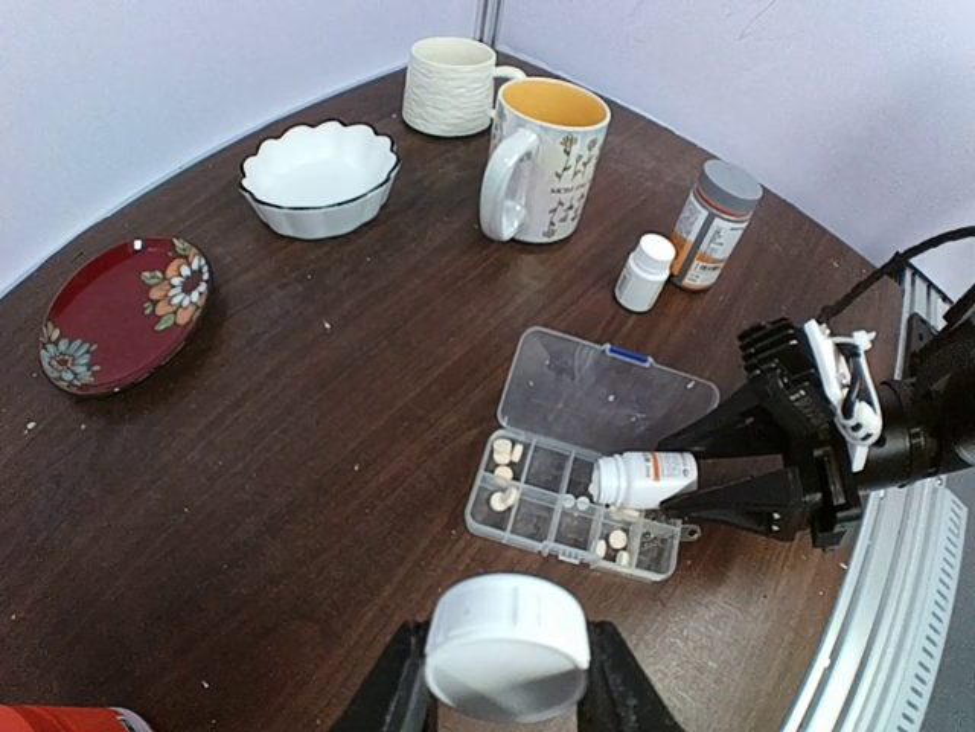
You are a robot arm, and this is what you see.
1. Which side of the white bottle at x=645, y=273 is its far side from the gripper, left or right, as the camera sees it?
right
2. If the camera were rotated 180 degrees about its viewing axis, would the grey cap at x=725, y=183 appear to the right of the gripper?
no
